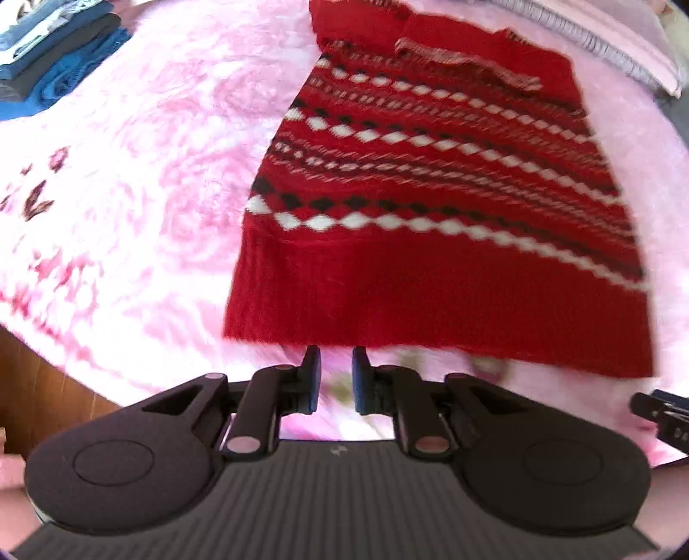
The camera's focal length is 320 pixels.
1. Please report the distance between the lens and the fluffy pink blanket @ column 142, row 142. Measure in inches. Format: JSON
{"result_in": 11.3}
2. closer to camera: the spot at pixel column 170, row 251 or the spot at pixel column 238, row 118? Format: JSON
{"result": "spot at pixel column 170, row 251"}
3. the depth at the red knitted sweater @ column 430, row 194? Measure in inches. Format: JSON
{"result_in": 9.8}
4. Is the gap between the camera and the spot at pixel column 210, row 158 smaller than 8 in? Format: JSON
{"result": false}
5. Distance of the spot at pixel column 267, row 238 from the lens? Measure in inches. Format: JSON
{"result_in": 9.1}
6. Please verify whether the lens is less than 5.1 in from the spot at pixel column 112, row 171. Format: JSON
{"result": false}
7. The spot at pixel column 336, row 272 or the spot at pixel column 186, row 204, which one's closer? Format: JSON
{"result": "spot at pixel column 336, row 272"}
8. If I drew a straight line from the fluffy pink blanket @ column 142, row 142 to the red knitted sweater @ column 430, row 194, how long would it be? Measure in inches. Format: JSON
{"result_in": 12.1}
